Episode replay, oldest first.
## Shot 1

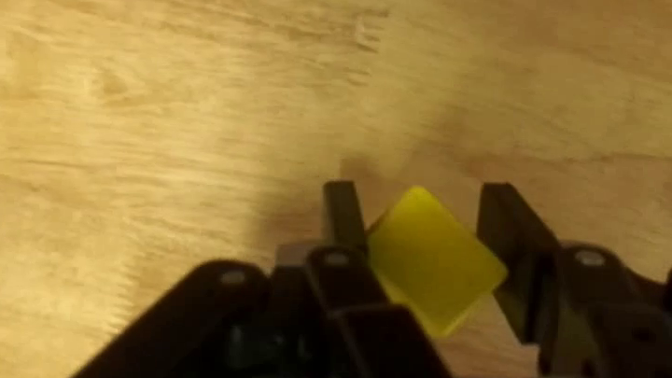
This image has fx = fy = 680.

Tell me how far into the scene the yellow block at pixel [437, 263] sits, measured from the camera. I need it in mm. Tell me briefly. Its depth is about 153 mm.
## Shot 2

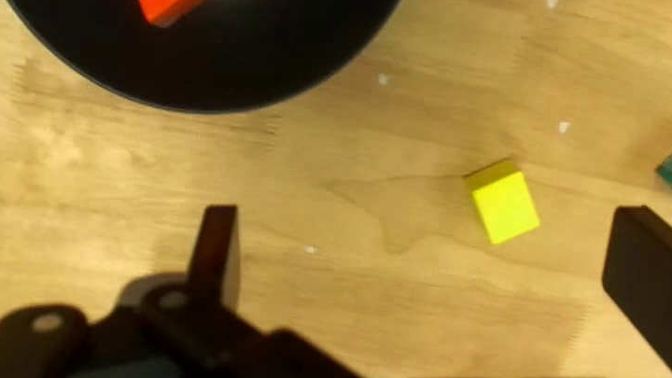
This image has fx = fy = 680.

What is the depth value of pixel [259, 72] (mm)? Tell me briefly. About 304 mm.
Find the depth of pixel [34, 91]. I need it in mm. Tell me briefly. Somewhere near 341 mm.
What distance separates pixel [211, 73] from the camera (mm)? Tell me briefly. About 305 mm.
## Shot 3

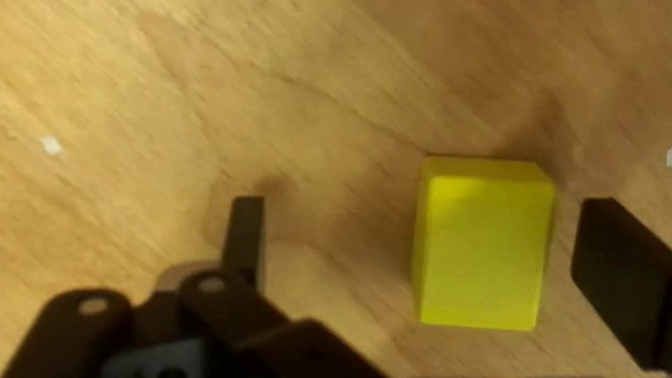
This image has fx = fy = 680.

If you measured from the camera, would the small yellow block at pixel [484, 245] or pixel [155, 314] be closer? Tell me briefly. Pixel [155, 314], I think.
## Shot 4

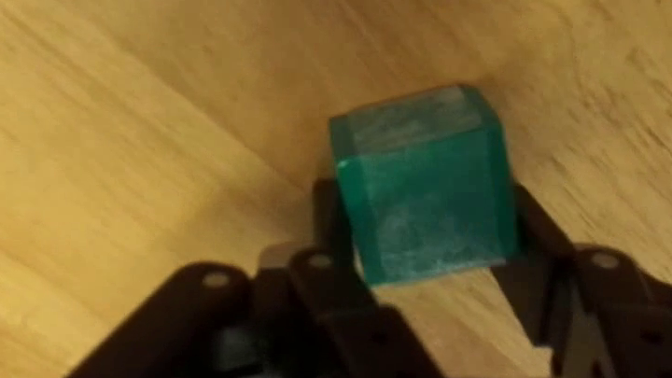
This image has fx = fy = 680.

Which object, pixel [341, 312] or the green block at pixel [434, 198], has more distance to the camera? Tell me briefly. It's the green block at pixel [434, 198].
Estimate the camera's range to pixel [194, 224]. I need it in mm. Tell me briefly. Estimated at 174 mm.
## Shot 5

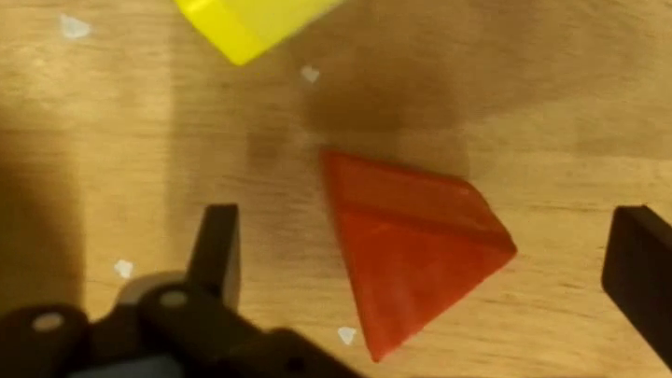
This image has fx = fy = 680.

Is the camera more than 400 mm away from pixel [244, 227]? no
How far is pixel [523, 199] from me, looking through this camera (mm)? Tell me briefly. Its depth is about 207 mm.
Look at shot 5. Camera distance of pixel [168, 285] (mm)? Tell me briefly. Pixel [168, 285] sits about 114 mm away.
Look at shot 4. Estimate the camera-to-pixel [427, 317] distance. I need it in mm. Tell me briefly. Depth: 192 mm.
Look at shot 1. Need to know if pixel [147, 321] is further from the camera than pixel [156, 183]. no
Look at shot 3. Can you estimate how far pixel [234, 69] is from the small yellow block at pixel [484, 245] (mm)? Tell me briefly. I'd say 75 mm.
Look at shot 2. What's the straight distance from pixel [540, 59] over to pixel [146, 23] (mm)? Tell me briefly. I'd say 201 mm.
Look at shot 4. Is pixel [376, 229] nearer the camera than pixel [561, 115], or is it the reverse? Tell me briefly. Should be pixel [376, 229].
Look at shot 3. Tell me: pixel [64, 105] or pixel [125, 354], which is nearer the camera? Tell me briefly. I'd say pixel [125, 354].
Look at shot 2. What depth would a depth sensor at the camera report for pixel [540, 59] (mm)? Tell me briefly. 362 mm or so.
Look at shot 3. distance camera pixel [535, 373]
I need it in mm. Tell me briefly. Depth: 193 mm.
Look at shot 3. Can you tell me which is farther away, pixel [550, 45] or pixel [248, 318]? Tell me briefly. Pixel [550, 45], by depth.
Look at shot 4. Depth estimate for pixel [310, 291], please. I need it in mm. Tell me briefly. About 116 mm.
